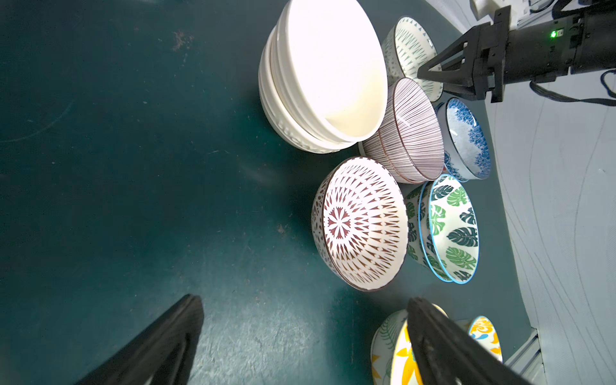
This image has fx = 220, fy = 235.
Query: How far is the brown lattice bowl located at (360, 222) from me, looking through this camera? Tell me briefly.
Result: Maybe 23.7cm.
Query: Relative to my fingertips, how far to the side is the brown lattice bowl located at (360, 222)? Reply in plain English.
Result: 6.1cm right to line up with the brown lattice bowl located at (360, 222).
